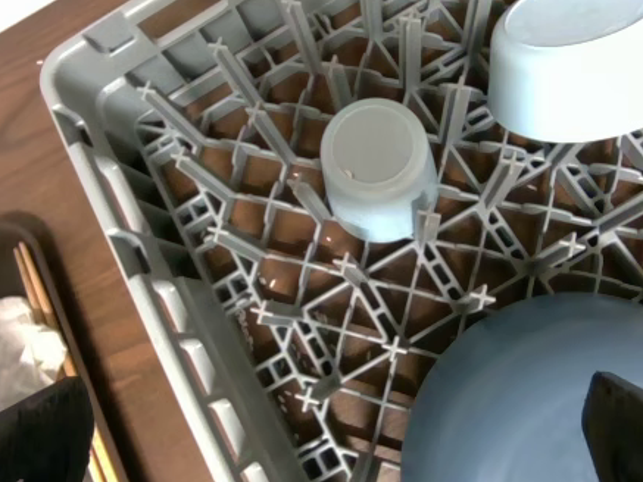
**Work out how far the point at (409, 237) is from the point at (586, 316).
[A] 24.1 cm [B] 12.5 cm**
[B]

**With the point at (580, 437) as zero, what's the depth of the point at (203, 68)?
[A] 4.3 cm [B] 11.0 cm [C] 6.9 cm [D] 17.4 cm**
[D]

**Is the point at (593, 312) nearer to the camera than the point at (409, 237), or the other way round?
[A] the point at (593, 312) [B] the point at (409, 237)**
[A]

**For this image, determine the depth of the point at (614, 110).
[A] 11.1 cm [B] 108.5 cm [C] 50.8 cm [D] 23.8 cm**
[D]

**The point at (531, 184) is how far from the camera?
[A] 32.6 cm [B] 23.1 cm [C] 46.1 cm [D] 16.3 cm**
[A]

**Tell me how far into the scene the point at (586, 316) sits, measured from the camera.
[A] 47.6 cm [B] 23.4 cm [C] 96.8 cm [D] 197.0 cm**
[B]

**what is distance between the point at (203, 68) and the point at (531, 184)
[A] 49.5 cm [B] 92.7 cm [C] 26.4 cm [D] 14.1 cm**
[C]

